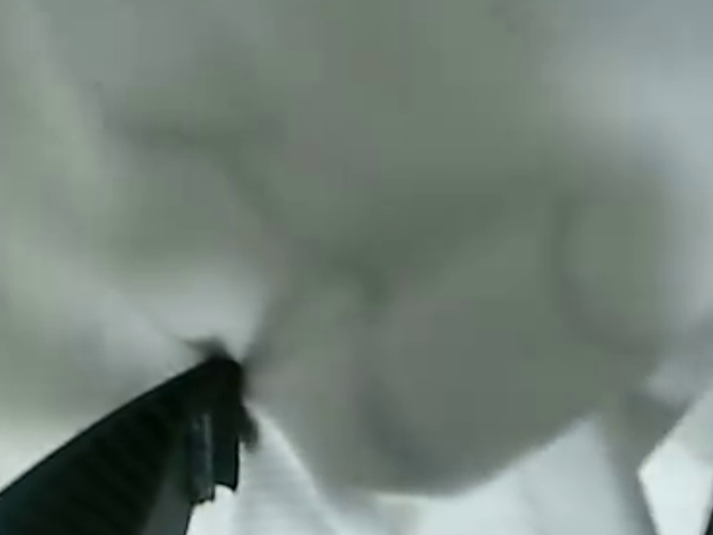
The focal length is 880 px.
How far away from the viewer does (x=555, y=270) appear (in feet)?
0.351

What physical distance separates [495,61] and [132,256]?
5.3cm

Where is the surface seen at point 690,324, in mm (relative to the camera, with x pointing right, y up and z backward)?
(38, -7, -108)

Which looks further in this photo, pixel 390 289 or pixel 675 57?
pixel 390 289

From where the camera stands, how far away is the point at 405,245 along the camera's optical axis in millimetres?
109

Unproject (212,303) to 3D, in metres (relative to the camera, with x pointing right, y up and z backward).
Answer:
(-0.020, -0.005, -0.118)

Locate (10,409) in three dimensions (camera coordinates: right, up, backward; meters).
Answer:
(-0.055, -0.023, -0.136)

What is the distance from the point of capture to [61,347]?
12.7 centimetres

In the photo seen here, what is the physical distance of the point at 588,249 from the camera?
10.5 cm

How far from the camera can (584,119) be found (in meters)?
0.097

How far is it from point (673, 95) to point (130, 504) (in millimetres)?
72

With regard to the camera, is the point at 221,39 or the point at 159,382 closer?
the point at 221,39

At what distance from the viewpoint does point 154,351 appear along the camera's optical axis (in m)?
0.125

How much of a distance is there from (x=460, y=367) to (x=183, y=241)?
0.040 metres

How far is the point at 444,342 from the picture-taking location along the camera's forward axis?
115mm

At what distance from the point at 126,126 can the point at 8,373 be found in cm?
5.0

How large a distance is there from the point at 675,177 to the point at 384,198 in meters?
0.031

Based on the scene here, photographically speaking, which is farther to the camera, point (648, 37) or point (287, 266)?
point (287, 266)

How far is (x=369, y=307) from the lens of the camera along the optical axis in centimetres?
11.5

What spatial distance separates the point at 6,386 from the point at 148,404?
3.4 centimetres

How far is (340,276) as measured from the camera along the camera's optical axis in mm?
113
